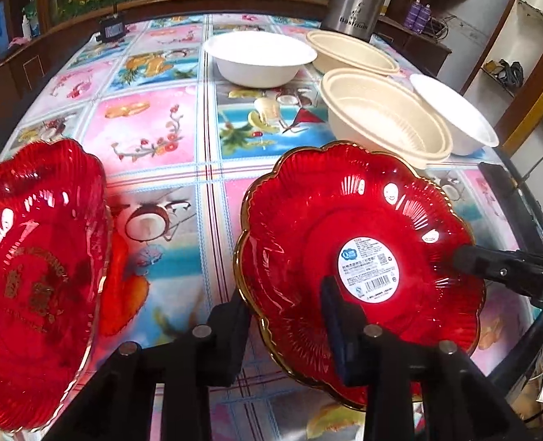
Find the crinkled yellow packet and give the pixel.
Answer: Not in view
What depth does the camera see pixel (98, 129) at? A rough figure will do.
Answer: 8 inches
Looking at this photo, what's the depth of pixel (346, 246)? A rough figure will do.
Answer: 6 inches
